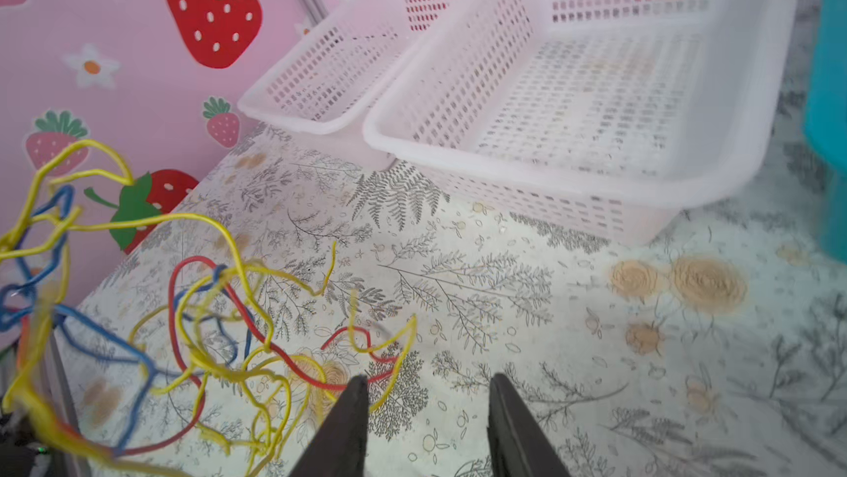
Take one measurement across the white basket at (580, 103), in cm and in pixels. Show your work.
Physical span ≈ 27.8 cm
Opposite edges: (438, 22), (777, 92)
Span in the image = √((777 - 438)² + (92 - 22)²) = 346 px
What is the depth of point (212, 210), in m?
0.532
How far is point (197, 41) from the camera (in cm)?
62.3
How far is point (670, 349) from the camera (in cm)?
20.5
